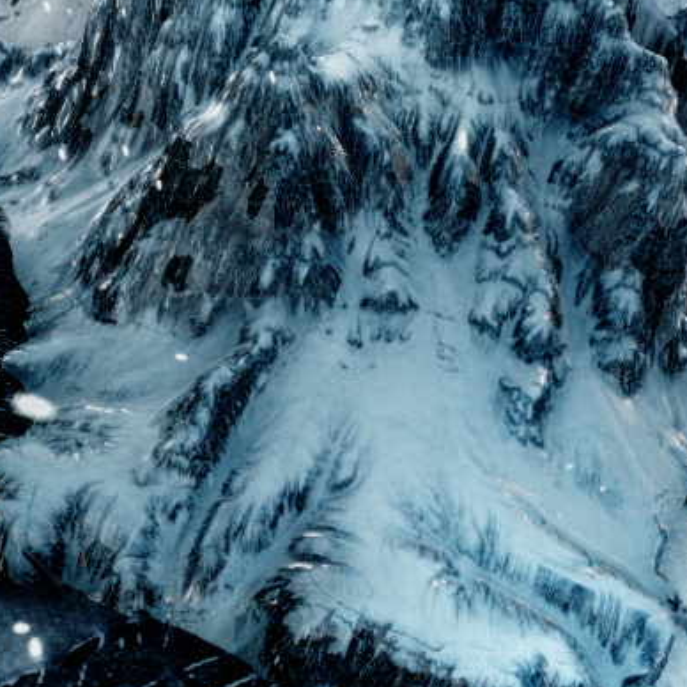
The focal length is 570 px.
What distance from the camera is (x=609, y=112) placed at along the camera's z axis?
6648mm

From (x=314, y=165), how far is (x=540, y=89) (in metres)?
3.46

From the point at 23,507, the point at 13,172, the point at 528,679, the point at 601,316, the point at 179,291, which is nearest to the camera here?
the point at 528,679

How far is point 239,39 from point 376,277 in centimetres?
394

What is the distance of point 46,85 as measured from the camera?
894cm

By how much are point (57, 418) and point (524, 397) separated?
433 centimetres

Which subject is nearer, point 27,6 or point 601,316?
point 601,316

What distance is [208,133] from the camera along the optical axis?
5472 millimetres

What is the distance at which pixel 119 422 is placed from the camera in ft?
17.0

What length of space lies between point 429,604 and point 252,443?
1958 millimetres

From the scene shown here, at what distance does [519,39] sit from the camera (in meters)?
6.89

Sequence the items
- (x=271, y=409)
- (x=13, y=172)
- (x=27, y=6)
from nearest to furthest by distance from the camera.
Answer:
(x=271, y=409) < (x=13, y=172) < (x=27, y=6)

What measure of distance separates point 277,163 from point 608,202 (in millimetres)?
3882

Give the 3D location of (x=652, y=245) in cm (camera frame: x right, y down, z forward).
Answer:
(362, -115, 621)

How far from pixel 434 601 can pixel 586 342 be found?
11.6 ft

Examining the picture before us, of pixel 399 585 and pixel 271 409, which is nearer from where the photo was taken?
pixel 399 585

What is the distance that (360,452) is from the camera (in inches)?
199

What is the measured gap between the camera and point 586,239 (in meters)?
6.49

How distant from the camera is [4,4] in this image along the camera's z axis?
10343 millimetres

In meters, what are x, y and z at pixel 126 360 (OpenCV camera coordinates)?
(-2.04, 0.14, 5.69)

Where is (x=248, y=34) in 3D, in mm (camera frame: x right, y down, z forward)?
(-1209, -4058, 7357)

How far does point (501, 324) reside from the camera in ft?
19.3

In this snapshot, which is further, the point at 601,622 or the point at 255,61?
the point at 255,61
